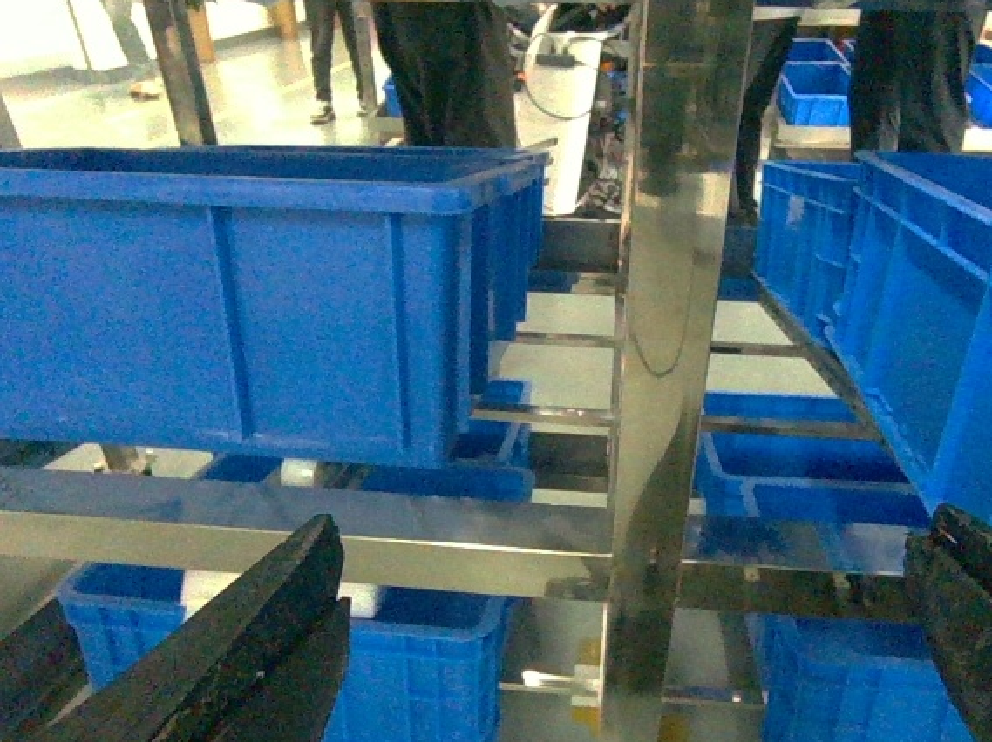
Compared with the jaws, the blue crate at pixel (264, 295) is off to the left.
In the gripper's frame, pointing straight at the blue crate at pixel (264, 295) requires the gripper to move down.
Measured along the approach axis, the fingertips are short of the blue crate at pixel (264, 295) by 11.9 in.
